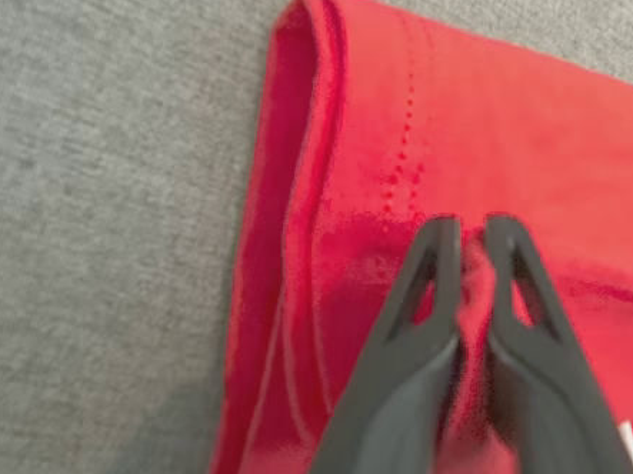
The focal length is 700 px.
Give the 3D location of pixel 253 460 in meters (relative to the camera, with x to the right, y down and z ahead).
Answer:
(-0.010, 0.036, 0.118)

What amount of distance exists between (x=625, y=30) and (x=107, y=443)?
0.146m

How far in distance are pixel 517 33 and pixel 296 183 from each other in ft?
0.220

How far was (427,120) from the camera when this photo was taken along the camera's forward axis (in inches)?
4.80

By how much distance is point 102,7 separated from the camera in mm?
108

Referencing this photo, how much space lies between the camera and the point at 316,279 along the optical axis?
118 mm

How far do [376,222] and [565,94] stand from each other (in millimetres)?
51

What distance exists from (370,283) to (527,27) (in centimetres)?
7.1

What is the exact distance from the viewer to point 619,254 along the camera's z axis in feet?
0.495

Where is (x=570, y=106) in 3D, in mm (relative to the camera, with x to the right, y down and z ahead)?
(53, -27, 138)

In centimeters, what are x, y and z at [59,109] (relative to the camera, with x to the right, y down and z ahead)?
(-3.6, -1.9, 10.6)

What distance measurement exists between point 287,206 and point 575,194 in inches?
2.58

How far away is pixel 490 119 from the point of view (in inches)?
5.06

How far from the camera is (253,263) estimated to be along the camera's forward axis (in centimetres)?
11.8

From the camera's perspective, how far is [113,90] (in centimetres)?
10.9

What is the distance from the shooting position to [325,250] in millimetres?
118

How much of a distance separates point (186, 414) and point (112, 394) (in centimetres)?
1.2

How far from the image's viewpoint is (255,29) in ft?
0.389
